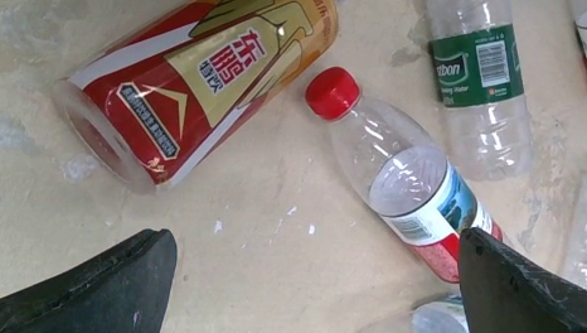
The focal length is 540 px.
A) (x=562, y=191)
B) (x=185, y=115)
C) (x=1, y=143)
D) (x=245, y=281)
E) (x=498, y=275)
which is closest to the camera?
(x=498, y=275)

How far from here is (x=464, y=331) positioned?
0.392 metres

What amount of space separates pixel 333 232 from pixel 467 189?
0.102 metres

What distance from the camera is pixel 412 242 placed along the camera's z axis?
389mm

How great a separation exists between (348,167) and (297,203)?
43 mm

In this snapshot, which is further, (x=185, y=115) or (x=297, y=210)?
(x=297, y=210)

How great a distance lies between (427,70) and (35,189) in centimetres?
29.7

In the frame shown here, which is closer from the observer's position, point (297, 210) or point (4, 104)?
point (4, 104)

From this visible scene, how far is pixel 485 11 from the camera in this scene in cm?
38.8

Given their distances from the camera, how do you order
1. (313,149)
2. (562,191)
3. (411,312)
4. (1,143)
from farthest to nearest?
(562,191) → (411,312) → (313,149) → (1,143)

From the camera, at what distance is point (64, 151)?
0.940 feet

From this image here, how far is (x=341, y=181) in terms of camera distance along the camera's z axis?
1.282ft

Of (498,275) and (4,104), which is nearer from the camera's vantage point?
(498,275)

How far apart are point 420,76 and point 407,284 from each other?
0.168 meters

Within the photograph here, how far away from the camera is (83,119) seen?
0.821 feet

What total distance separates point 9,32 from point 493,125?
31.9cm

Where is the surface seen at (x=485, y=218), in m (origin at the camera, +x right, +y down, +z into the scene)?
(0.144, 0.039, 0.395)

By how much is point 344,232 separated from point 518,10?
0.288m

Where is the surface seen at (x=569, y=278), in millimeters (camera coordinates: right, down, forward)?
(297, 120, 560)

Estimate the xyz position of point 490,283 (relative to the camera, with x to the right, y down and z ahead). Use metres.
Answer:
(0.043, 0.025, 0.114)

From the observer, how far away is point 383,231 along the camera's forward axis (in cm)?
41.7

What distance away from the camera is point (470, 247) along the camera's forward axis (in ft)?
0.429

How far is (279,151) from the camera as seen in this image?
1.179 ft
